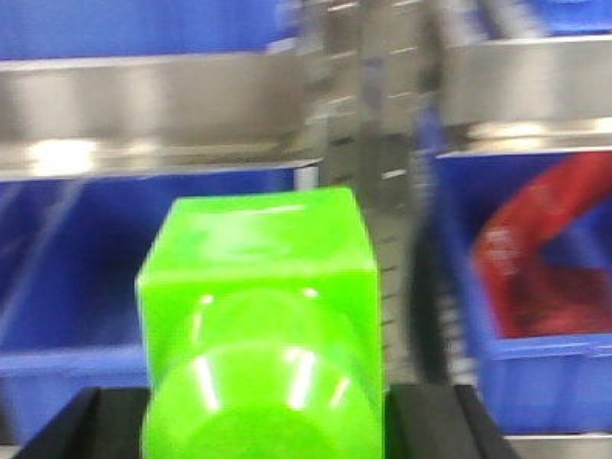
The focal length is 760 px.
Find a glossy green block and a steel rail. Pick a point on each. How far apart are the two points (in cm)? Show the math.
Glossy green block: pixel (258, 323), depth ~ 9.6 cm
Steel rail: pixel (36, 115), depth ~ 66.8 cm
Offset across the image ~ 22.4 cm
Depth offset = 66.8 - 9.6 = 57.2 cm
Straight-line distance = sqrt(offset across the image**2 + depth offset**2) = sqrt(22.4**2 + 57.2**2) = 61.4 cm
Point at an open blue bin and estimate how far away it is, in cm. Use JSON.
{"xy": [67, 331], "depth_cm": 96.5}
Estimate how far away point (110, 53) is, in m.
0.646
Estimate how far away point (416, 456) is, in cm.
9.3
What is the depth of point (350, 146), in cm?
73.1
